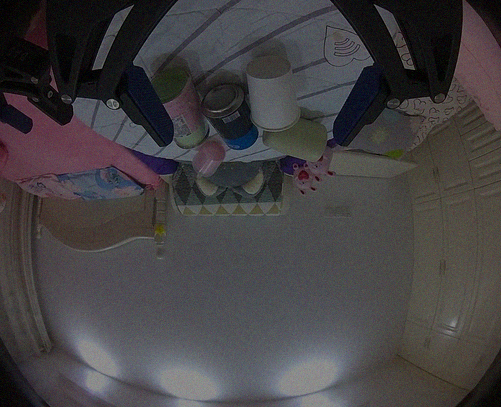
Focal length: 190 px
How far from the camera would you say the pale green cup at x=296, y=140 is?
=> Its depth is about 309 millimetres.
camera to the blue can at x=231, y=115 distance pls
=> 238 millimetres.
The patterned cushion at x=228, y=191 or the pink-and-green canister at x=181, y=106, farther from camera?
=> The patterned cushion.
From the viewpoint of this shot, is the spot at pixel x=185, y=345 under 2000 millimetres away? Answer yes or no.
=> Yes
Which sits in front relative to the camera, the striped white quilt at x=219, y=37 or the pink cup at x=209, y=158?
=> It's the striped white quilt.
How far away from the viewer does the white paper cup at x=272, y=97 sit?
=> I'd say 200 millimetres.
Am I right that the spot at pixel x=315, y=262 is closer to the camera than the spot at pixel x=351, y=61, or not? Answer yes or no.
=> No
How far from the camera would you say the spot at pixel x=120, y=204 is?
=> Roughly 1194 millimetres from the viewpoint.
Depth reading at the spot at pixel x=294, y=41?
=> Estimated at 159 millimetres.
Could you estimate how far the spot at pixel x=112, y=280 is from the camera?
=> Estimated at 1107 millimetres.
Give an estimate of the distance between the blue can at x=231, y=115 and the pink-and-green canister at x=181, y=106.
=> Best guess: 68 millimetres.
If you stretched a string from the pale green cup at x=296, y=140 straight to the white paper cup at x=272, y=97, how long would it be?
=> 121 millimetres
